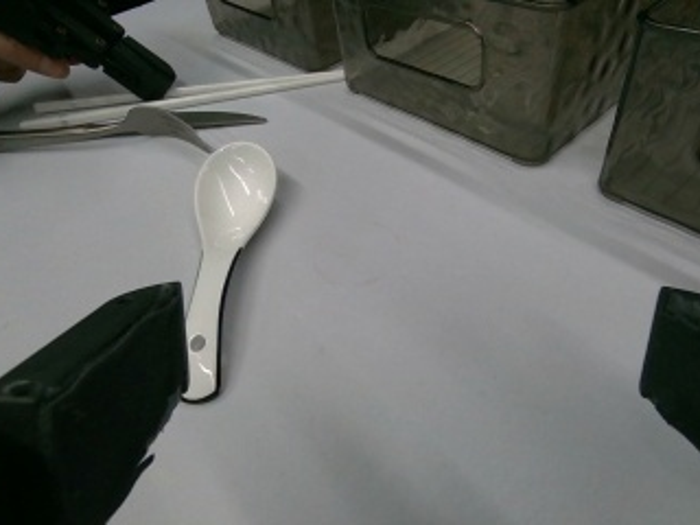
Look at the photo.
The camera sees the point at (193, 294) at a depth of 19.5 centimeters.
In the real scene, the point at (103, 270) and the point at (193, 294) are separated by 7.0 centimeters, point to point.
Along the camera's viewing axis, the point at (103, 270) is 23.5 centimeters out.
